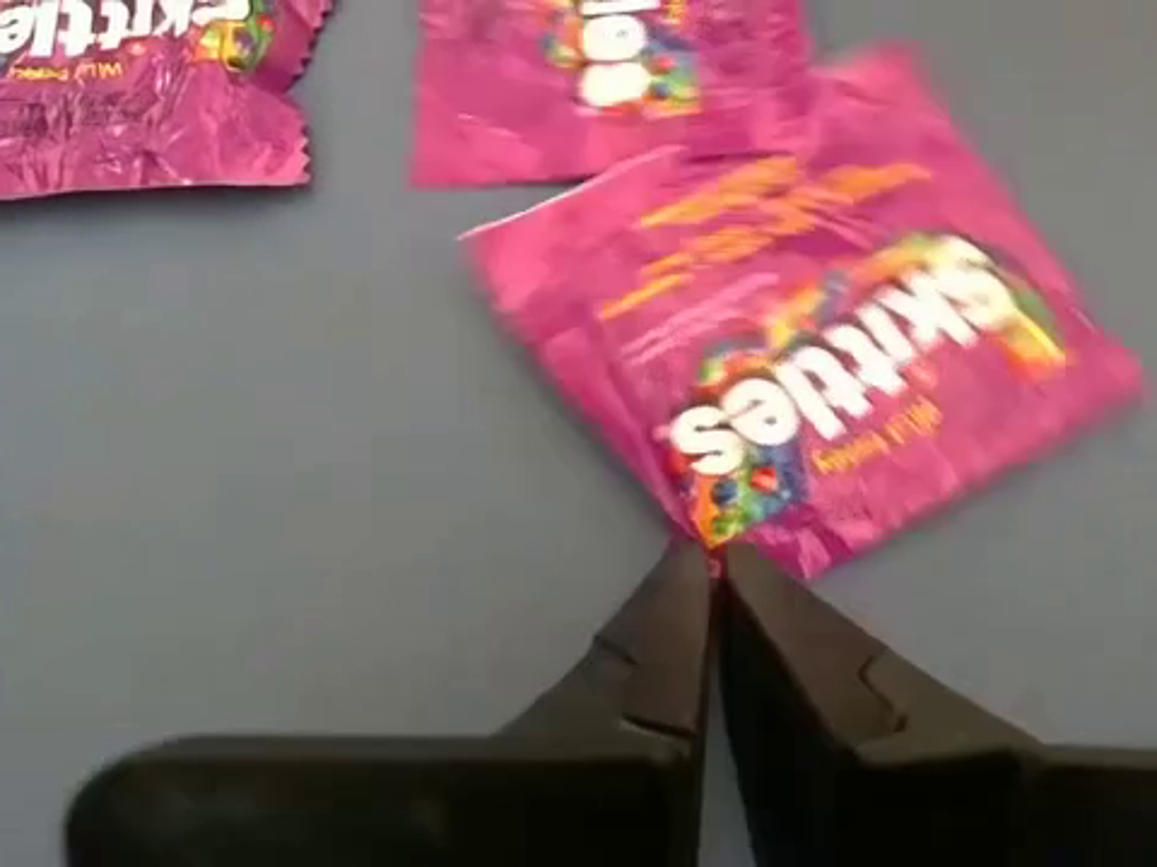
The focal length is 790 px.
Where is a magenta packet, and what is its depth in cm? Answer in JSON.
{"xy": [562, 83], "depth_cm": 14.3}
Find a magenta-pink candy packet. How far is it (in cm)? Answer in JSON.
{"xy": [820, 340], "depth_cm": 12.2}
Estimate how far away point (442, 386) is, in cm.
12.5
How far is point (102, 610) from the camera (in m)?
0.114
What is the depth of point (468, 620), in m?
0.113
